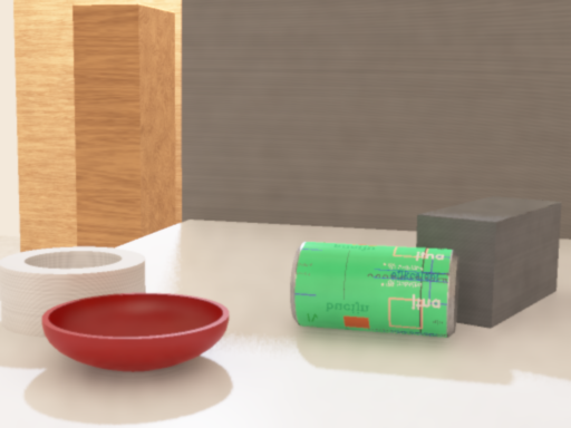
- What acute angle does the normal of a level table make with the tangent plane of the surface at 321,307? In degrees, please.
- 18 deg
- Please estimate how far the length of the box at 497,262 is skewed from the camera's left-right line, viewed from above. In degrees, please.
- 56 deg
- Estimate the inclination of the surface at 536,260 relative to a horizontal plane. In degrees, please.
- 90 deg
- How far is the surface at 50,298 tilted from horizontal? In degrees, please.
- 90 deg
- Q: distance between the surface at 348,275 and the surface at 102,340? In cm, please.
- 19.9 cm
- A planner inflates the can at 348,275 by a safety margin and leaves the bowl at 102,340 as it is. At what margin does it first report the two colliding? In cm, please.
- 6.4 cm
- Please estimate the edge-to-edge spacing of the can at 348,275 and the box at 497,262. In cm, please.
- 0.8 cm
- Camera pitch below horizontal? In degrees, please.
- 8 deg
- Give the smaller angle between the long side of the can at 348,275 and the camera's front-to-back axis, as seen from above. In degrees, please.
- 76 deg
